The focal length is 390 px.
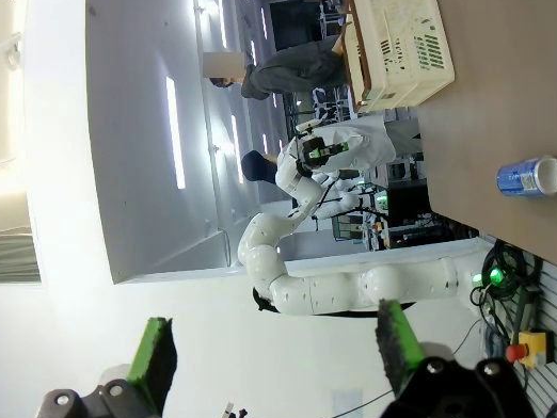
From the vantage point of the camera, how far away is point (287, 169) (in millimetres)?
1308

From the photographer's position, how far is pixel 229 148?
4.38m

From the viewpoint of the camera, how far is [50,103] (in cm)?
200.6

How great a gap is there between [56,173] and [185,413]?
1668mm

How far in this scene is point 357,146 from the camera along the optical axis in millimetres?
1940

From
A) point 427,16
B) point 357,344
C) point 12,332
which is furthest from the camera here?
point 12,332

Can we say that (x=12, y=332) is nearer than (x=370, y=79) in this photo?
No

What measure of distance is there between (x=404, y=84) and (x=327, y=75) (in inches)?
43.46

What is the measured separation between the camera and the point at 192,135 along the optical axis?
349.3cm

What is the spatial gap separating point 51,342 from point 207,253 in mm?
1680

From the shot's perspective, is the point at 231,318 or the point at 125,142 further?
the point at 125,142

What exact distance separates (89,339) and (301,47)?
2141 millimetres

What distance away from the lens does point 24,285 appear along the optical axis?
2182 mm

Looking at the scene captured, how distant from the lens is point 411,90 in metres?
0.83

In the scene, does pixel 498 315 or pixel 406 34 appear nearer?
pixel 406 34

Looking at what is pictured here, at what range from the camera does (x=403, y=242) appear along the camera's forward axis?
2.83 meters

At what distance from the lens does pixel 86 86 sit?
198.4cm

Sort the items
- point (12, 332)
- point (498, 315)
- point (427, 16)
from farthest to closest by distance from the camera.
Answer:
point (12, 332)
point (498, 315)
point (427, 16)

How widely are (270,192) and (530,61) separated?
498.0 cm

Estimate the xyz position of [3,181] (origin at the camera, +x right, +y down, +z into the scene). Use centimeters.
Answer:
(-249.5, -24.6, 285.7)

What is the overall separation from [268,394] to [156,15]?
9.809 ft

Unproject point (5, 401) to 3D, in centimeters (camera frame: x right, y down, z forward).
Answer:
(-228.2, 160.8, 233.6)

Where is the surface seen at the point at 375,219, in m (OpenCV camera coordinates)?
(0.760, 0.080, 2.955)
